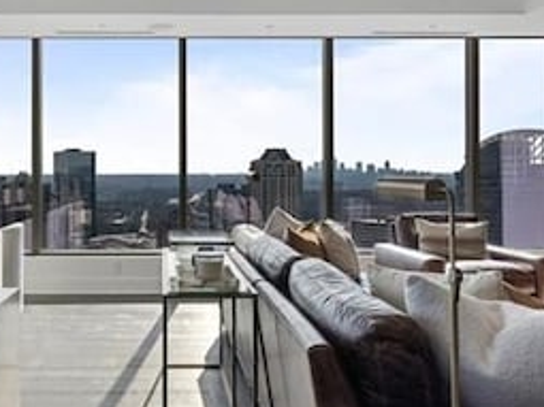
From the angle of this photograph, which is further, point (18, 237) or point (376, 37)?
point (376, 37)

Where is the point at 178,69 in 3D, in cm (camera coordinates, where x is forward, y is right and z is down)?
(768, -98, -138)

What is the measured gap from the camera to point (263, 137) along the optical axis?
7857 millimetres

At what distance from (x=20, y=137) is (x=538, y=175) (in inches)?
209

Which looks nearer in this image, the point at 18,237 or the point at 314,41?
the point at 18,237

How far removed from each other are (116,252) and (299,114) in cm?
239

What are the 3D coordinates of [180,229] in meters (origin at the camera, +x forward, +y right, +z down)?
(7.78, -0.97, 0.27)

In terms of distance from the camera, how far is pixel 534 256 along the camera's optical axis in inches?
263

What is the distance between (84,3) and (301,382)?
493 centimetres

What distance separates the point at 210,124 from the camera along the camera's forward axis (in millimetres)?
7796

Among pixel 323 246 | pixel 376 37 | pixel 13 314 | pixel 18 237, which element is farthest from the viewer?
pixel 376 37

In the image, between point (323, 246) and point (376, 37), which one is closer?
point (323, 246)

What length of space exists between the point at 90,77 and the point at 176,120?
99 cm

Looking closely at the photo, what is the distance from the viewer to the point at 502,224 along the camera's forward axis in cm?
822

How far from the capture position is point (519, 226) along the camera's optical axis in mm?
8197

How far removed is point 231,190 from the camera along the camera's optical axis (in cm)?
795

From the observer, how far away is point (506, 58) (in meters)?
8.05

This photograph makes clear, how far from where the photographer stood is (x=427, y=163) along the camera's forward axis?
8.07 metres

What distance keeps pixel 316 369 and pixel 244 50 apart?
240 inches

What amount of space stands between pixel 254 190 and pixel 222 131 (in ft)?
2.34

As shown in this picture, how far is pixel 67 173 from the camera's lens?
7689 millimetres

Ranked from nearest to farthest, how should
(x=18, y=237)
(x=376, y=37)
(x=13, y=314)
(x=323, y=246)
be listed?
(x=13, y=314), (x=323, y=246), (x=18, y=237), (x=376, y=37)

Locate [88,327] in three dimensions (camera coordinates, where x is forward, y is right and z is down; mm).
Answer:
(6008, -1502, 1010)
